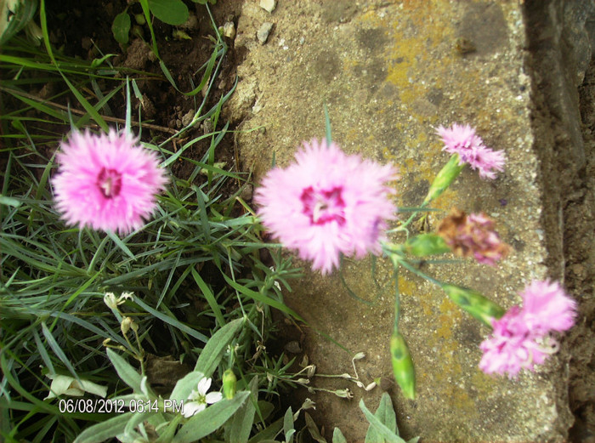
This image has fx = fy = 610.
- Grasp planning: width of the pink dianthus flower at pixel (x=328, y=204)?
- The real-world width of the pink dianthus flower at pixel (x=328, y=204) is close to 3.6 cm.
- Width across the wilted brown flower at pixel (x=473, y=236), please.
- To grasp the wilted brown flower at pixel (x=473, y=236), the gripper must open about 1.2 cm.
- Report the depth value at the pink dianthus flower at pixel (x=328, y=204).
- Relative to the camera, the pink dianthus flower at pixel (x=328, y=204) sits at a depth of 15.8 cm.
